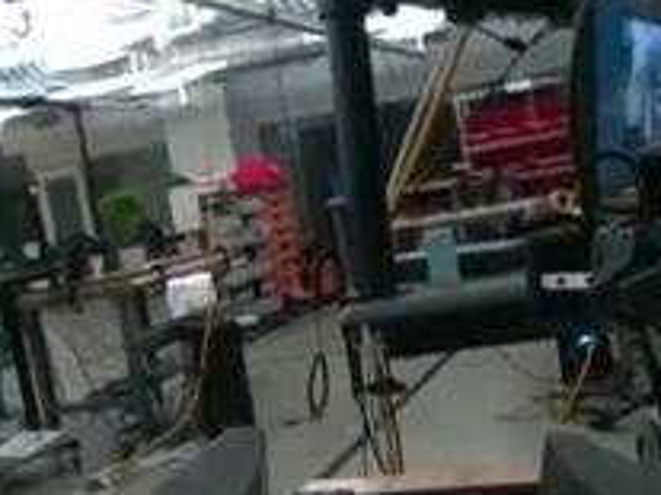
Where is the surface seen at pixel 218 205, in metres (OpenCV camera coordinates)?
(-0.493, -0.177, 4.546)

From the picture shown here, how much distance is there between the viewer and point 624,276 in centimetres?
53.6

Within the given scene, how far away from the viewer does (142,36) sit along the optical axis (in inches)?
186.91

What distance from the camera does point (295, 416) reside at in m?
3.654

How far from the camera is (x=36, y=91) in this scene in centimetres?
476.5

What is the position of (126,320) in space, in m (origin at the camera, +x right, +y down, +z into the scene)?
(-0.835, 0.302, 4.194)

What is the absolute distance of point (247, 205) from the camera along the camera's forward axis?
4.508 m

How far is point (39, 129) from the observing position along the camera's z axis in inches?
184.58

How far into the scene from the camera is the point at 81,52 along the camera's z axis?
15.631 ft

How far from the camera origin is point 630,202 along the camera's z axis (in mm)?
568

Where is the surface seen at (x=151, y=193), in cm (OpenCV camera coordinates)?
(-80.5, -23.9, 464.3)

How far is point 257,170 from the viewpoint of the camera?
15.155 ft

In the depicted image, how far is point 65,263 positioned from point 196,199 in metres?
0.664
